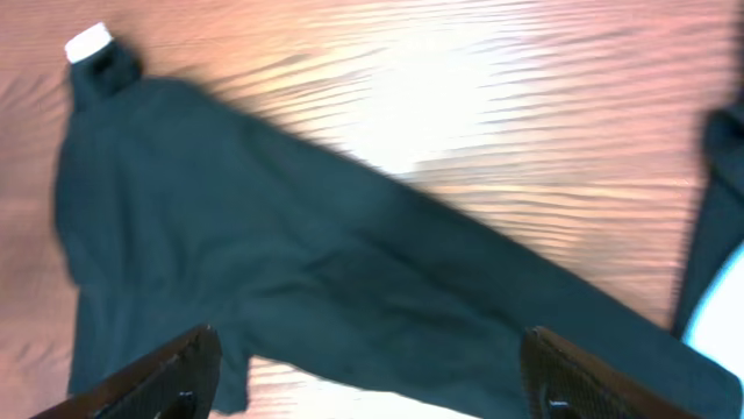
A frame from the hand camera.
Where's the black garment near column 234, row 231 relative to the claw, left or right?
left

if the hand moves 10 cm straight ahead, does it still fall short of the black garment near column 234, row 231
yes

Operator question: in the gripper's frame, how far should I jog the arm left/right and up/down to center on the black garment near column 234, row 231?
13.0 cm to the left, 9.8 cm down

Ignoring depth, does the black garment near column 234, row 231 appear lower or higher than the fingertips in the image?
higher

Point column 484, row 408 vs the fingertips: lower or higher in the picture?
lower

